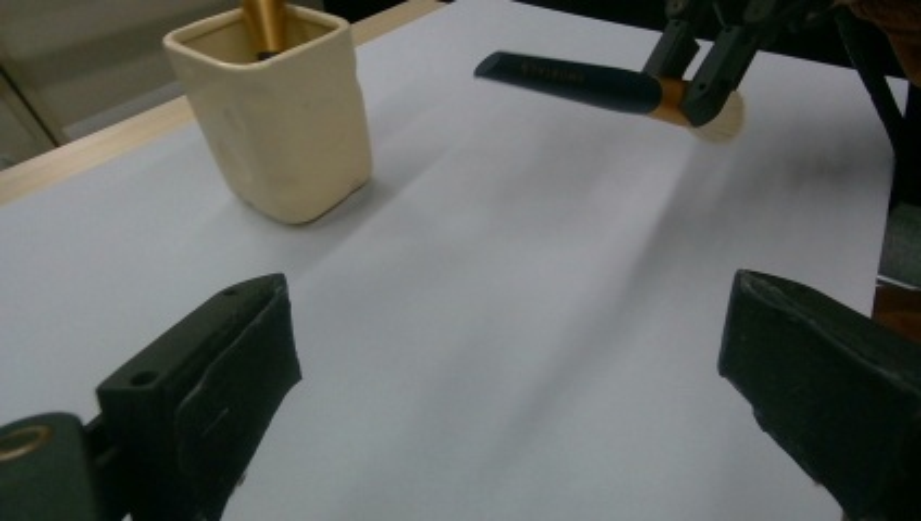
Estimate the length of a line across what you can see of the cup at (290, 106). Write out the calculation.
Physical span ≈ 9.6 cm
Opposite edges: (207, 139), (357, 81)
Span in the image = sqrt((357 - 207)^2 + (139 - 81)^2) = 161 px
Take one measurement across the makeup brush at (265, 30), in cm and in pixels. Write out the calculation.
Physical span ≈ 2.1 cm
Opposite edges: (248, 30), (285, 30)
Span in the image = 285 - 248 = 37 px
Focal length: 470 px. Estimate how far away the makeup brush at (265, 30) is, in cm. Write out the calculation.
Depth = focal length * physical span / span in the image = 470 * 2.1 / 37 = 26.7 cm
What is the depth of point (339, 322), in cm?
25.4
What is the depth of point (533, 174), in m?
0.347
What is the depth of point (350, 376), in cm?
23.2
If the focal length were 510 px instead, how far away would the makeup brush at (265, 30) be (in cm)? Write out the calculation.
Depth = focal length * physical span / span in the image = 510 * 2.1 / 37 = 28.9 cm
